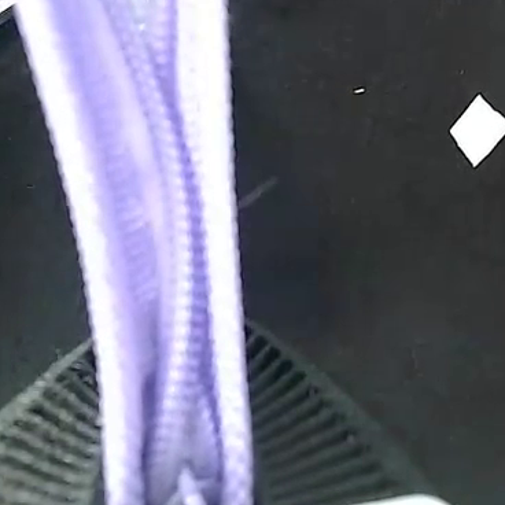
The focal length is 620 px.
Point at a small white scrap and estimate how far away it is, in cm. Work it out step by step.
Pixel: (478, 129)
Edge pixels: (459, 149), (496, 108)
Apparent span = sqrt((496 - 459)**2 + (149 - 108)**2) = 55 px
Real span ~ 2.4 cm
Distance = focal length * real span / apparent span = 620 * 2.4 / 55 = 27.1 cm
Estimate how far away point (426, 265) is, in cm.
27.7
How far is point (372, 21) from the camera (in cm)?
26.7
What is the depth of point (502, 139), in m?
0.274
